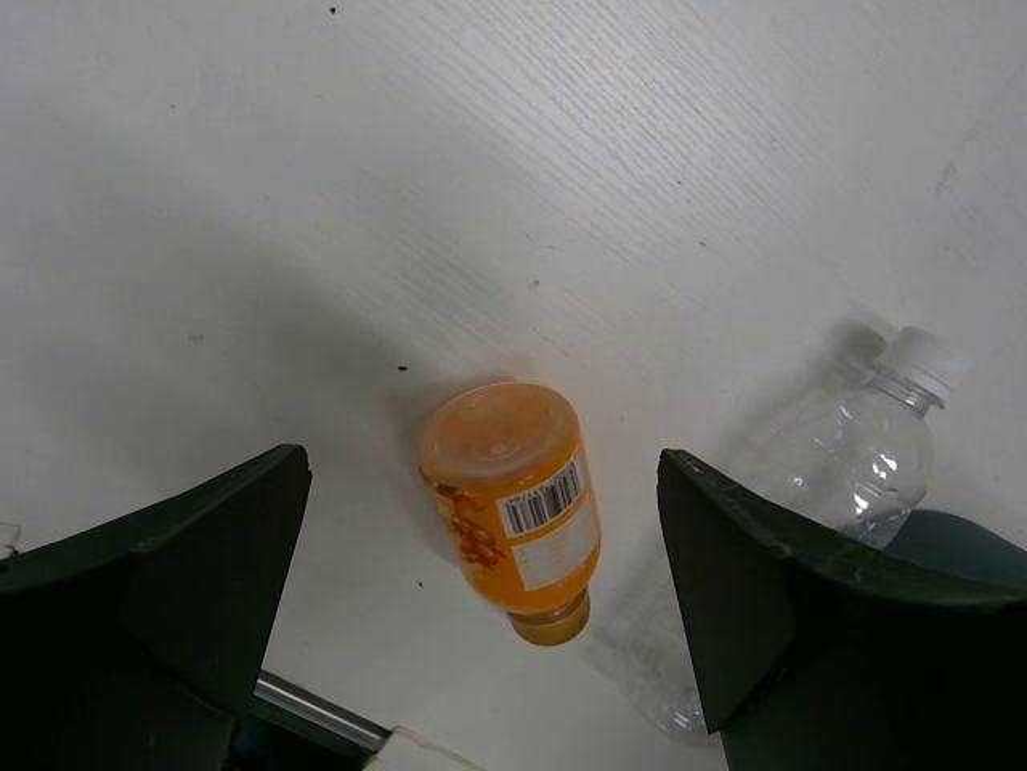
distance from camera to the orange bottle? Give it in cm. -> 22.0 centimetres.
To pick up the orange bottle, how wide is it across? Give it in cm. -> 5.5 centimetres.
